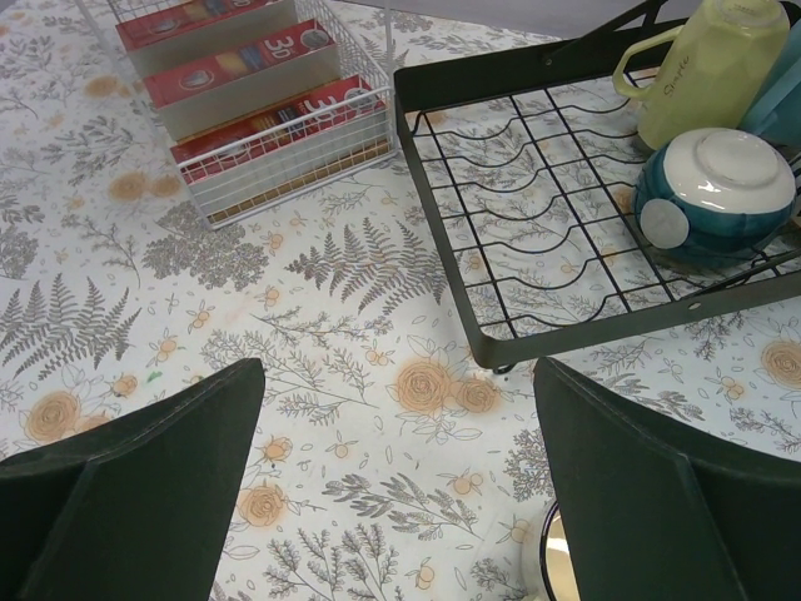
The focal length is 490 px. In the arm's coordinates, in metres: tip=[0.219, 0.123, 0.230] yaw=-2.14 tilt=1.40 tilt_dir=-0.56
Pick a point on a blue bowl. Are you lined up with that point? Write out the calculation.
Blue bowl: pixel (714, 188)
Where the gripper would land, going straight down: (418, 495)
Offset right in the picture ≈ 0.218 m
Offset up in the picture ≈ 0.193 m
Picture right, in the arm's axes = (cos(yaw), sin(yaw)) = (cos(-2.14), sin(-2.14)) = (-0.539, -0.842)
Picture up, in the arm's axes = (-sin(yaw), cos(yaw)) = (0.842, -0.539)
Move = offset right × picture right + offset up × picture up = 0.218 × (-0.539, -0.842) + 0.193 × (0.842, -0.539) = (0.045, -0.288) m
Goal = tip + move = (0.219, 0.123) + (0.045, -0.288) = (0.264, -0.165) m
Distance to move = √(0.045² + (-0.288)²) = 0.291 m
Lined up (within 0.02 m)? 0.291 ≥ 0.02, so no
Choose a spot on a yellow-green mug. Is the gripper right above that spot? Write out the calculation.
Yellow-green mug: pixel (707, 69)
Where the gripper would land, going straight down: (418, 495)
Offset right in the picture ≈ 0.230 m
Offset up in the picture ≈ 0.291 m
Picture right, in the arm's axes = (cos(yaw), sin(yaw)) = (cos(-2.14), sin(-2.14)) = (-0.539, -0.842)
Picture up, in the arm's axes = (-sin(yaw), cos(yaw)) = (0.842, -0.539)
Move = offset right × picture right + offset up × picture up = 0.230 × (-0.539, -0.842) + 0.291 × (0.842, -0.539) = (0.121, -0.351) m
Goal = tip + move = (0.219, 0.123) + (0.121, -0.351) = (0.340, -0.228) m
Distance to move = √(0.121² + (-0.351)²) = 0.371 m
Lined up (within 0.02 m)? 0.371 ≥ 0.02, so no
